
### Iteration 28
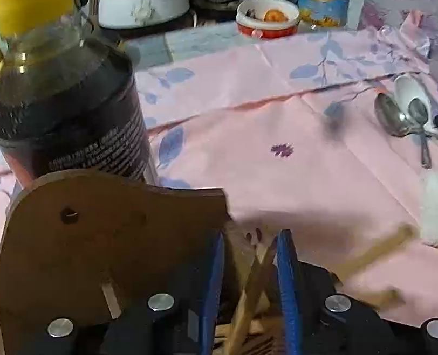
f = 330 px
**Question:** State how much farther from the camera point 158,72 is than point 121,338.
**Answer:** Around 42.9 cm deeper.

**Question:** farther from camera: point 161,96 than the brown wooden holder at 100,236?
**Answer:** yes


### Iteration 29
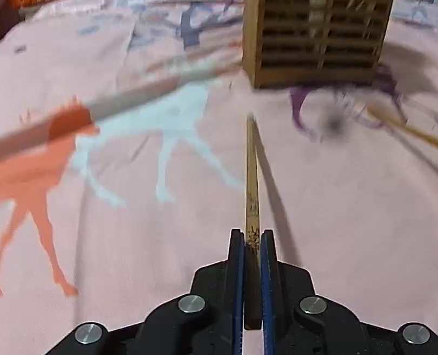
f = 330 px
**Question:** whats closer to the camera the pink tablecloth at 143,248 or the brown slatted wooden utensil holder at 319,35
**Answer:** It looks like the pink tablecloth is nearer.

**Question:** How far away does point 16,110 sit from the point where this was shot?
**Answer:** Roughly 29.0 cm.

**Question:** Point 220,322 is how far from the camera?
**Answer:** About 7.9 cm.

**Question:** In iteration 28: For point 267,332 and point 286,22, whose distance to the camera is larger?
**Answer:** Point 286,22 is more distant.

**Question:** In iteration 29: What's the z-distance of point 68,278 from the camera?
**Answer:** I'd estimate 17.0 cm.

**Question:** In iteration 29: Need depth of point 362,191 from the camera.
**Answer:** About 22.0 cm.

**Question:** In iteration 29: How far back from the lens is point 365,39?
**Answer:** The camera is 29.9 cm from point 365,39.

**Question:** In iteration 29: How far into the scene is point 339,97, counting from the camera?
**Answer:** It's about 30.4 cm away.

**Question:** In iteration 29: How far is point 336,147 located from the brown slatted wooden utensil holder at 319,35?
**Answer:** My estimate is 12.0 cm.

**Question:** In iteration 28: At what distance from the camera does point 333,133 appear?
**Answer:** 39.9 cm.

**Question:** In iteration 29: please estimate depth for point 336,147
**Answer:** The camera is 25.5 cm from point 336,147.

